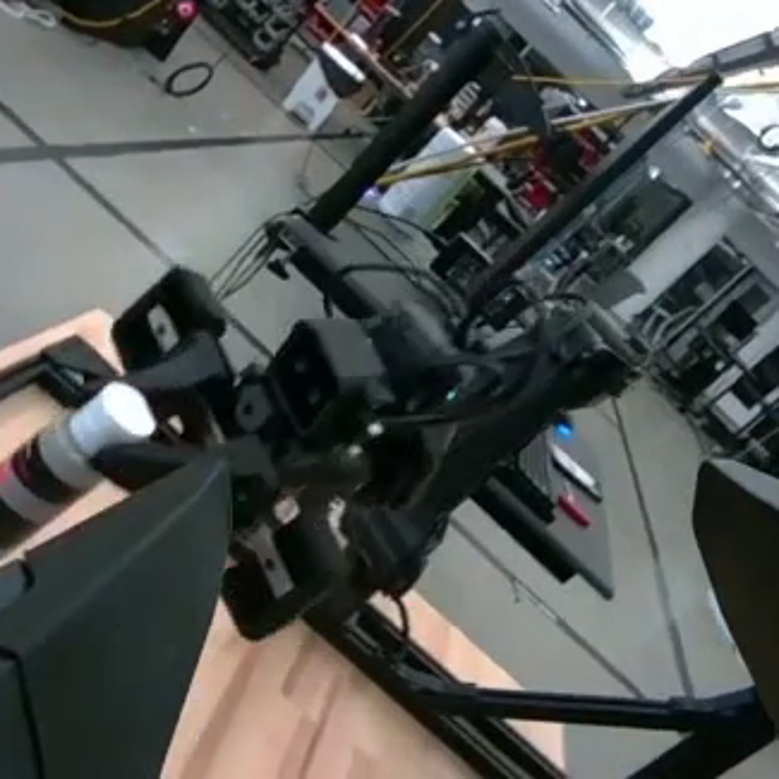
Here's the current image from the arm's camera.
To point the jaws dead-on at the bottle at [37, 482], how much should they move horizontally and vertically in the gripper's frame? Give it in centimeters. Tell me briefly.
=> Shift 15.7 cm to the left and 10.1 cm down.
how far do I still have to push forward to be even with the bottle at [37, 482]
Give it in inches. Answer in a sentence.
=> Along the tool axis, the bottle at [37, 482] sits beyond the tool tip by 7.1 in.
